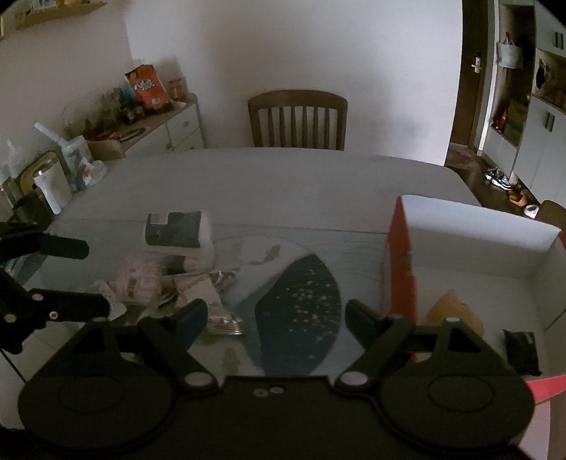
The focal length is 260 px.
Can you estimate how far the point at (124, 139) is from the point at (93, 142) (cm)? ~12.6 cm.
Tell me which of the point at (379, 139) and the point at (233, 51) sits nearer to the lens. The point at (233, 51).
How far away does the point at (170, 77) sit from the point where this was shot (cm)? ~108.5 cm.
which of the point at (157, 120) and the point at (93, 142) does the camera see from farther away The point at (157, 120).
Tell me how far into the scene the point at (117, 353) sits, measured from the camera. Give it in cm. ~6.1 cm.
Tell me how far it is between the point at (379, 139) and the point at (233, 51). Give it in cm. ~81.8 cm.
